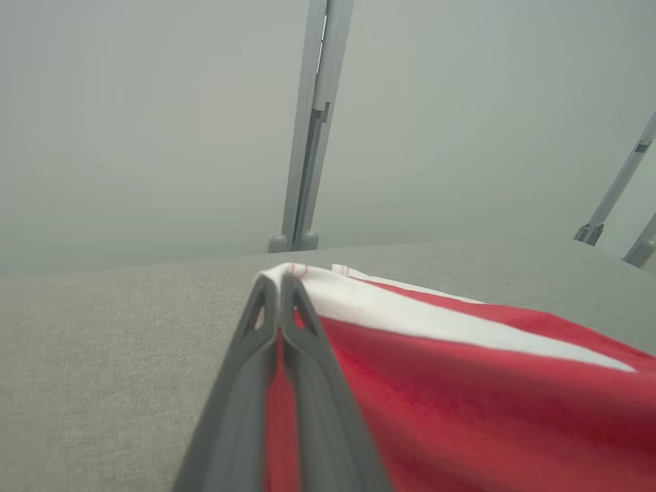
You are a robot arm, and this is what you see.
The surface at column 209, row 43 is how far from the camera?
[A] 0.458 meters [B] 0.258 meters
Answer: [A] 0.458 meters
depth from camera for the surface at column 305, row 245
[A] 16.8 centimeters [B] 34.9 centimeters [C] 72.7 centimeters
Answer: [C] 72.7 centimeters
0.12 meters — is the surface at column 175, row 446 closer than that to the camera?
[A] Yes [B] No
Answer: [B] No
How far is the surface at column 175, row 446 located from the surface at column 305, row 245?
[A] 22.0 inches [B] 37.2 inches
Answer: [A] 22.0 inches
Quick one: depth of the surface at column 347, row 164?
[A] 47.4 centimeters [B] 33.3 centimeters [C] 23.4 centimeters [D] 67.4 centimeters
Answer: [D] 67.4 centimeters
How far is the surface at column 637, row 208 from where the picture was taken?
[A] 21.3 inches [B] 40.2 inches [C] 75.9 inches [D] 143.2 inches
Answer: [B] 40.2 inches
